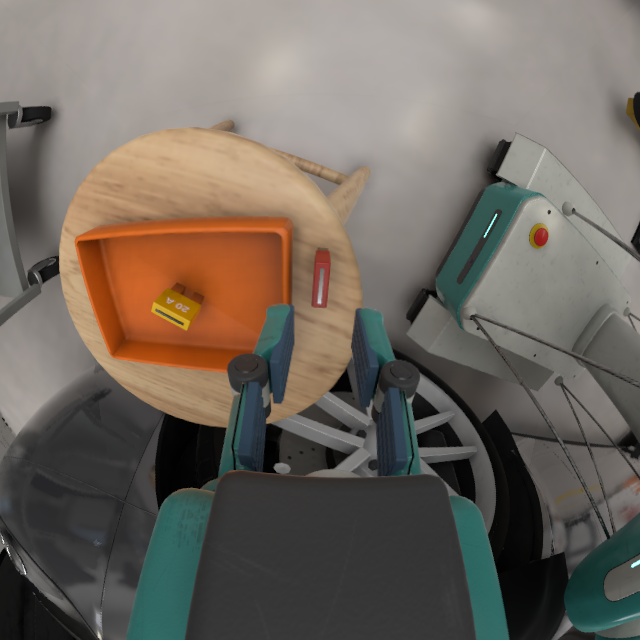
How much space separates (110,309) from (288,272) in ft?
0.533

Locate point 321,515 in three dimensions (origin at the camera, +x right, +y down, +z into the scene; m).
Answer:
(0.000, 0.023, 0.029)

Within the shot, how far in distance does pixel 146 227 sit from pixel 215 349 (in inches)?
4.39

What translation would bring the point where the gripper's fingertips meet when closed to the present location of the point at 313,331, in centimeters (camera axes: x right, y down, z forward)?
(-0.7, -0.2, 8.6)

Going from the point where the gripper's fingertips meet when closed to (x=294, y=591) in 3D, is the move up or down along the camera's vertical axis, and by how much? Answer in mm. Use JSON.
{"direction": "down", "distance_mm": 17}

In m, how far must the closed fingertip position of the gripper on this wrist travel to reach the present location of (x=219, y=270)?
0.101

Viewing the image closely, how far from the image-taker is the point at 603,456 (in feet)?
2.668

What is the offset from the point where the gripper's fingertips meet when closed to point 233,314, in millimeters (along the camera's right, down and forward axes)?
(-66, -15, 73)

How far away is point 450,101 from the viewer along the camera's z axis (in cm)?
44.8

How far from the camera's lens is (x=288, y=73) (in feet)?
1.421

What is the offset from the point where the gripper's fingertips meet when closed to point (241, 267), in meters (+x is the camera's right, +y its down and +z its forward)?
(-0.055, -0.047, 0.053)

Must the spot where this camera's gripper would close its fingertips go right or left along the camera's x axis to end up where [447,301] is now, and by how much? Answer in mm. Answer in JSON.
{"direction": "right", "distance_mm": 251}

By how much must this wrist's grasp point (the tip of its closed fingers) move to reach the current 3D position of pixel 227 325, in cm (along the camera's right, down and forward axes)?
(-7.3, -0.7, 7.9)

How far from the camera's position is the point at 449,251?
1.901 ft

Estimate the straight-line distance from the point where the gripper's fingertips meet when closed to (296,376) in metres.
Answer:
0.120

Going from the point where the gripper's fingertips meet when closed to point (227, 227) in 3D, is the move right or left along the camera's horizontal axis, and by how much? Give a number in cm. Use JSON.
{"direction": "left", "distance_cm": 5.3}

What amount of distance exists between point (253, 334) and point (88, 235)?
146 mm

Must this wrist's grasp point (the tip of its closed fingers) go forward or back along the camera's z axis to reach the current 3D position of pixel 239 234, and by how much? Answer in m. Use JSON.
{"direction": "forward", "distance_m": 0.041}

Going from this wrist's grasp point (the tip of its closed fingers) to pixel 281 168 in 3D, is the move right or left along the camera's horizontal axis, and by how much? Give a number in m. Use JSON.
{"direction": "left", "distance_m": 0.025}

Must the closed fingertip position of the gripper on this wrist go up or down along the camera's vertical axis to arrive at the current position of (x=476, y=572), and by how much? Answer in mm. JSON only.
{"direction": "down", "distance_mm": 35}
